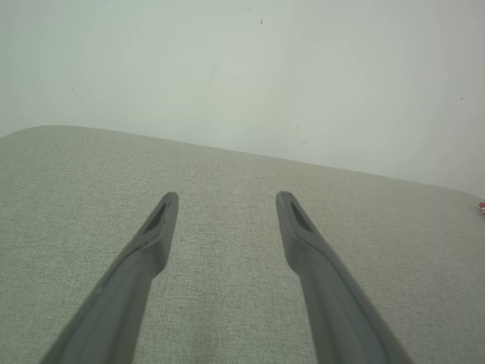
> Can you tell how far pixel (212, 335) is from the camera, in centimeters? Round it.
17 cm
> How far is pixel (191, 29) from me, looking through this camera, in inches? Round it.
21 in
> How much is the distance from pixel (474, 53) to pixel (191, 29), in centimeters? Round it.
68 cm
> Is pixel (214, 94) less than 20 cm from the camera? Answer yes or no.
no
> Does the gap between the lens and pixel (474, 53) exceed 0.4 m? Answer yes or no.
yes
